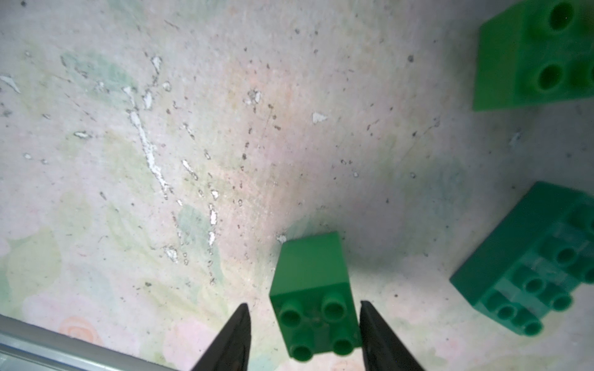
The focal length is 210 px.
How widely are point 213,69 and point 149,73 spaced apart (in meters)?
0.030

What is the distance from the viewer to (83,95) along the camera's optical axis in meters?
0.101

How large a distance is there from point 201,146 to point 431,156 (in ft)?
0.368

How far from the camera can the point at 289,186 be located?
0.107 meters

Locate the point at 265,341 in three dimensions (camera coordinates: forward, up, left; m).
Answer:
(0.136, -0.091, 0.022)

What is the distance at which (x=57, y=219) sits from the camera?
12.0 cm

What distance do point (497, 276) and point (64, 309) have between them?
25.6 centimetres

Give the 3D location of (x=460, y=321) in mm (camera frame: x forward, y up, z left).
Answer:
(123, -72, -95)

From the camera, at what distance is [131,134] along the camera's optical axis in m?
0.105

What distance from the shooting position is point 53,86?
10.0 cm

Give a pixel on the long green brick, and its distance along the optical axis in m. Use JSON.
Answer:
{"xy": [527, 266], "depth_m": 0.093}

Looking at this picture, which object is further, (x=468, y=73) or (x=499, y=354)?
(x=499, y=354)

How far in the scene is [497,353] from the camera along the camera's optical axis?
0.420ft

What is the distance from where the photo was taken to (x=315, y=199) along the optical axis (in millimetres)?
108

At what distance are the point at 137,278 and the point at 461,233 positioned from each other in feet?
0.616

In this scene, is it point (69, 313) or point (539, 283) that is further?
point (69, 313)

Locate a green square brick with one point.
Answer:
[310,266]

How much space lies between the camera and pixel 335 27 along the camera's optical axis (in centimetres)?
8.8

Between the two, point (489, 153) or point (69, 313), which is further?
point (69, 313)
